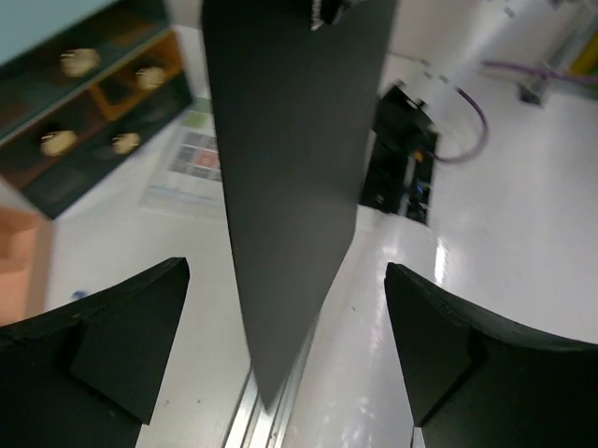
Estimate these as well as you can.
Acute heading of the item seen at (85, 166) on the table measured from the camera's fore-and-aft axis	32 deg
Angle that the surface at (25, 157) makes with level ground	90 deg
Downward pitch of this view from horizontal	60 deg
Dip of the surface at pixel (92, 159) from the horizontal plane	90 deg
